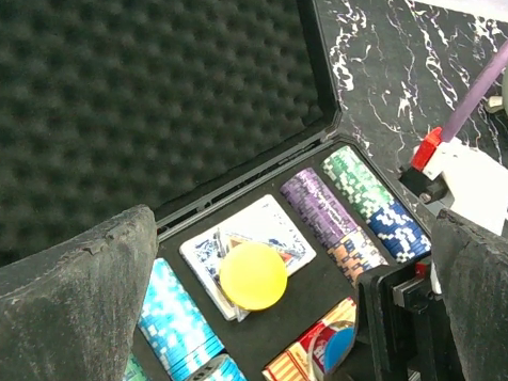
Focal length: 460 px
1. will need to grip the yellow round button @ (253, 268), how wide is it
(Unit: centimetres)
My estimate is 4.9 cm.
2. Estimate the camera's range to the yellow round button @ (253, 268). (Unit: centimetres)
The camera is 33.8 cm from the yellow round button @ (253, 268).
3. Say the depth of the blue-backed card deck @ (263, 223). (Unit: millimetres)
I'd estimate 376 mm.
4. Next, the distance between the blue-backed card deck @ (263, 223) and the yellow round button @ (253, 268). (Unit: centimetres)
Around 4.8 cm.
